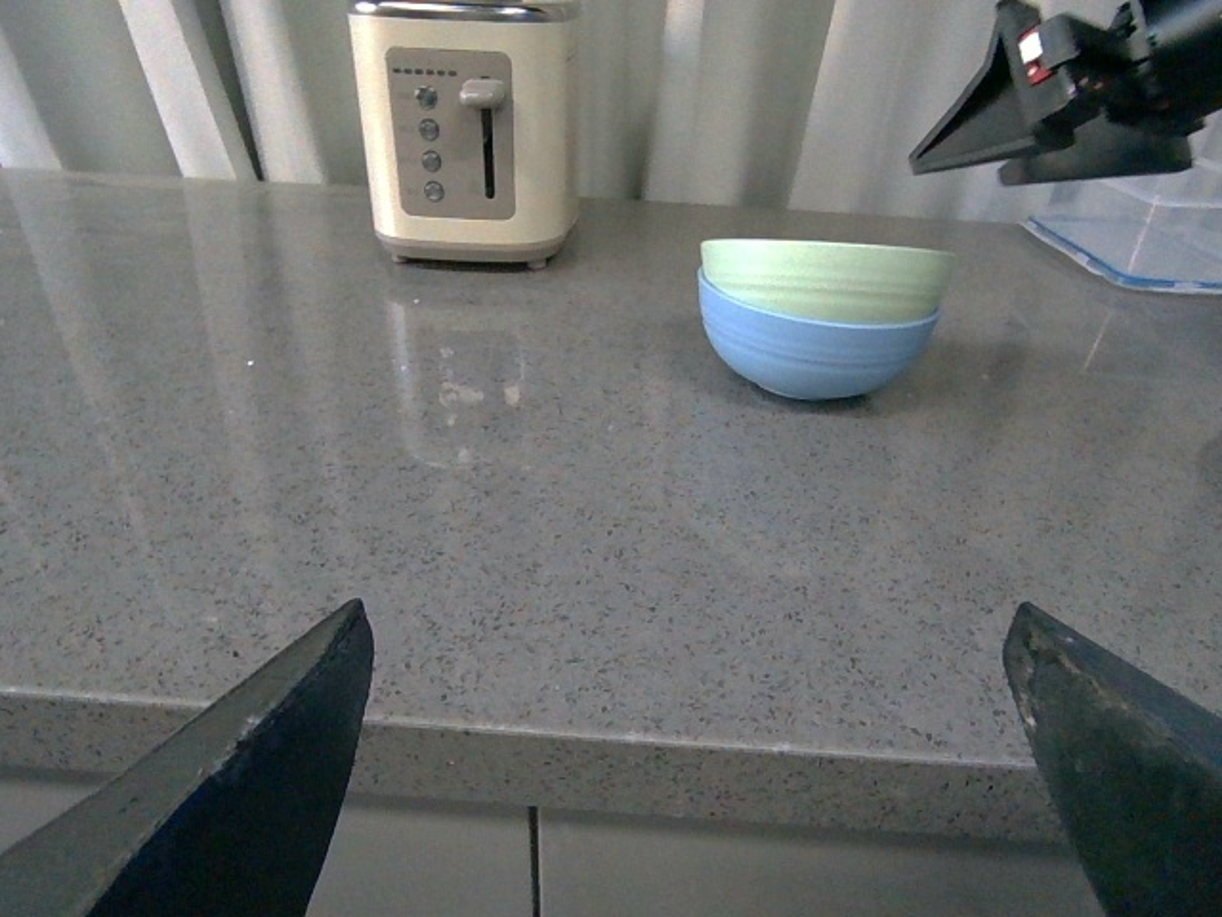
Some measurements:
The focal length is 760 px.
Direction check: does moving the cream toaster to the green bowl at x=833, y=281 mean going left or right in the image? Answer in JSON.
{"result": "right"}
When the cream toaster is moved to the blue bowl at x=799, y=358, is the motion up or down in the image? Answer in JSON.
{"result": "down"}
So in this shot, is the cream toaster right or left of the blue bowl at x=799, y=358? Answer in JSON.
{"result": "left"}
If the robot picked up the cream toaster and carried it over to the green bowl at x=833, y=281, would it move up or down in the image? Answer in JSON.
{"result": "down"}
From this view, does the green bowl at x=833, y=281 appear narrower than 20 mm? Answer in JSON.
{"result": false}
